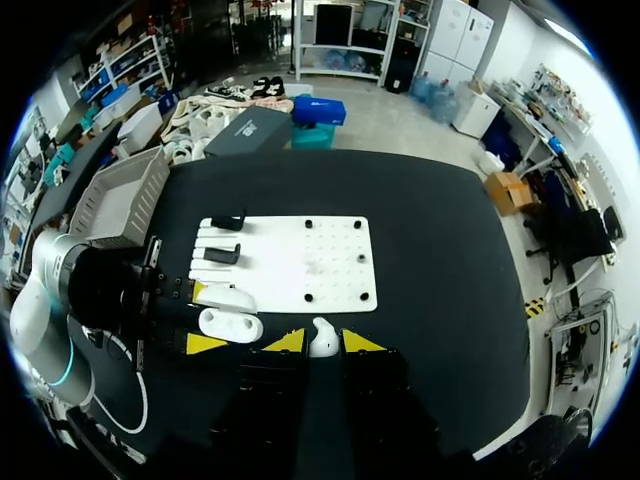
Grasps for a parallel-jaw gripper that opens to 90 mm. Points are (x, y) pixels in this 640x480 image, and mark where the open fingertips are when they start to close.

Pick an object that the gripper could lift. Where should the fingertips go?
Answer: [[224, 271], [227, 246]]

